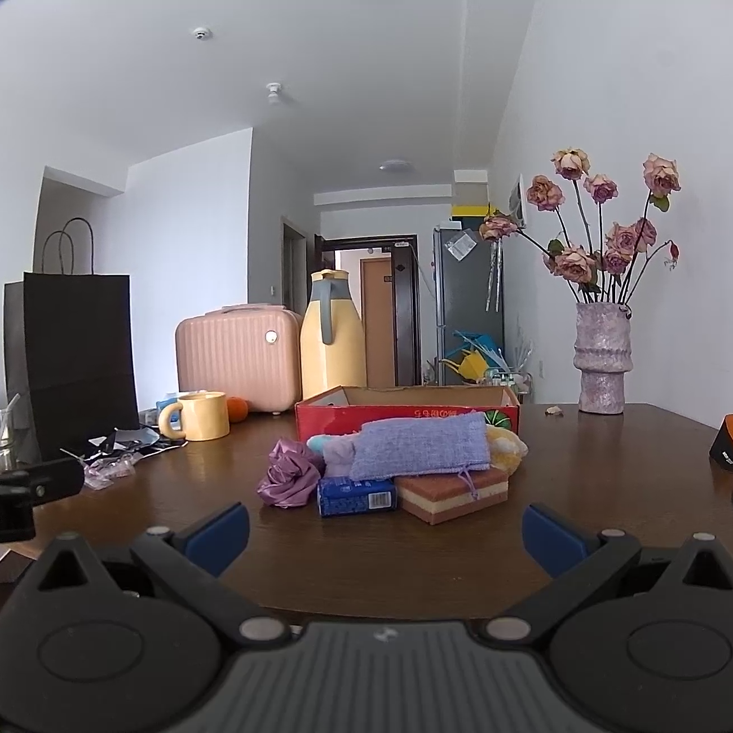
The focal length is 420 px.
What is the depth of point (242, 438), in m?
0.706
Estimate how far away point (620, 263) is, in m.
0.672
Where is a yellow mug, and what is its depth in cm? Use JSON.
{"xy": [203, 416], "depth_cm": 68.6}
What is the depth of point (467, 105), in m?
2.337
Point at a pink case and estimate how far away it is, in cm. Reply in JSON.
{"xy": [234, 349], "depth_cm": 87.6}
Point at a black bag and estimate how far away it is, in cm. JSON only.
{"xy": [68, 339], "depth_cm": 55.2}
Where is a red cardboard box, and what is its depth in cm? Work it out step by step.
Position in the image: (340, 410)
Edge pixels: (296, 415), (519, 406)
Size in pixels = sqrt((519 - 296)**2 + (415 - 406)**2) = 223 px
True size ~ 31.8 cm
Depth = focal length * true size / size in pixels = 420 * 31.8 / 223 = 59.9 cm
